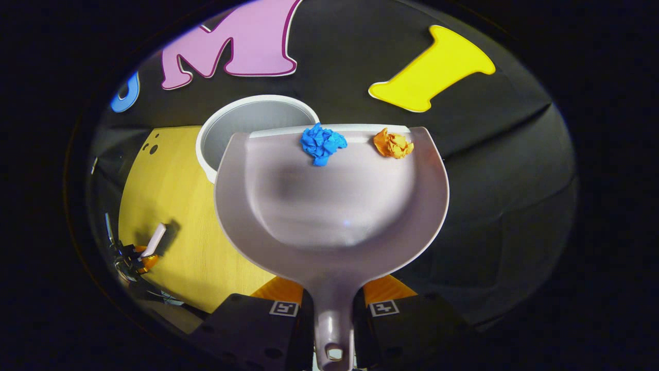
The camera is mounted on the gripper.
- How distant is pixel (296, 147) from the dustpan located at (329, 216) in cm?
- about 8.7 cm
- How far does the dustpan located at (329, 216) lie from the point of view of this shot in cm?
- about 15.0 cm
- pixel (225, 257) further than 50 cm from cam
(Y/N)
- N
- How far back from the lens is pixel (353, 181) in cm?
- about 15.6 cm
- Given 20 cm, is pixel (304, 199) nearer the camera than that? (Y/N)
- Y
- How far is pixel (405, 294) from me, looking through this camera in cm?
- about 7.3 cm
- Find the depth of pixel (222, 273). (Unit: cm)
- about 30.6 cm
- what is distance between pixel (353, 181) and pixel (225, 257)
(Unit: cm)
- about 39.7 cm
